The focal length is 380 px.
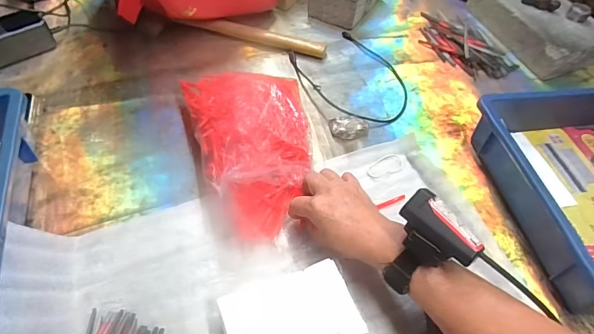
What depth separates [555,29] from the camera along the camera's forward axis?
65.5cm

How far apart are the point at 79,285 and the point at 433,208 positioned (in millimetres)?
366

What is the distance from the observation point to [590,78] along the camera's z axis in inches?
26.37

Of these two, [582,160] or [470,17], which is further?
[470,17]

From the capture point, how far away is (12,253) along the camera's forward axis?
372 mm

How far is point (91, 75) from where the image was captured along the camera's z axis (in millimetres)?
592

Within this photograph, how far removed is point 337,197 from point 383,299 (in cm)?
12.5

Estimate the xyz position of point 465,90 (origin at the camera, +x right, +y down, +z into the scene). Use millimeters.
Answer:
(279, -127, 618)

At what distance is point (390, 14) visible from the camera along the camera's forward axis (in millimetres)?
767

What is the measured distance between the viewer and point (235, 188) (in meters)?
0.453

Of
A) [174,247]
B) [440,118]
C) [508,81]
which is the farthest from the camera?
[508,81]

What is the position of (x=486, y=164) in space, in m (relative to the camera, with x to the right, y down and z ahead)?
(0.265, -0.004, 0.522)

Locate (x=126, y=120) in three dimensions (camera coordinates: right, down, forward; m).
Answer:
(-0.241, -0.066, 0.540)

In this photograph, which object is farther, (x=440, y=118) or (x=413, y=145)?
(x=440, y=118)

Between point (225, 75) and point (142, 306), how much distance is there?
1.030 ft

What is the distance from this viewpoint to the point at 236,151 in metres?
0.434

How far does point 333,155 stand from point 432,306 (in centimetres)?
26.0

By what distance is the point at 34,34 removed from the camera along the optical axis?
603 mm

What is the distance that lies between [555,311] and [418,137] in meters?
0.266

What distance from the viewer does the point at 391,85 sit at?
623 millimetres

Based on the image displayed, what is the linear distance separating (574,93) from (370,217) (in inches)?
15.50

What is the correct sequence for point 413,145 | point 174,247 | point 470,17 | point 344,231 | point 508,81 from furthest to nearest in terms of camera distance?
1. point 470,17
2. point 508,81
3. point 413,145
4. point 174,247
5. point 344,231

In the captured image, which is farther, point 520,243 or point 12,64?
point 12,64
